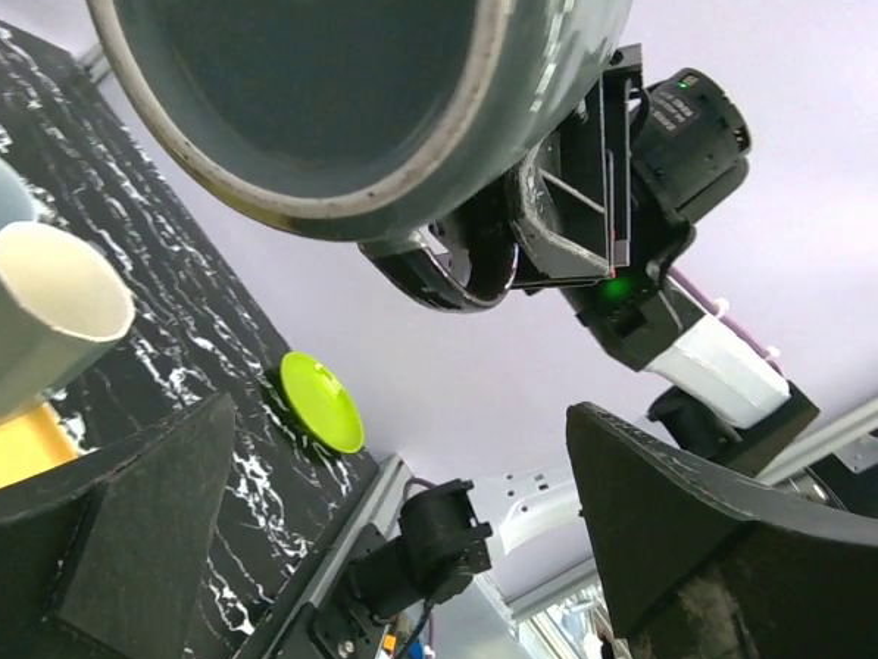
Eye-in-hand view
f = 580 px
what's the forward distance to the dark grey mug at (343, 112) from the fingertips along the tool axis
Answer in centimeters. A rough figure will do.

1 centimetre

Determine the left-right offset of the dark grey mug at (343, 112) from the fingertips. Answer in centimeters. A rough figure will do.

1 centimetre to the left

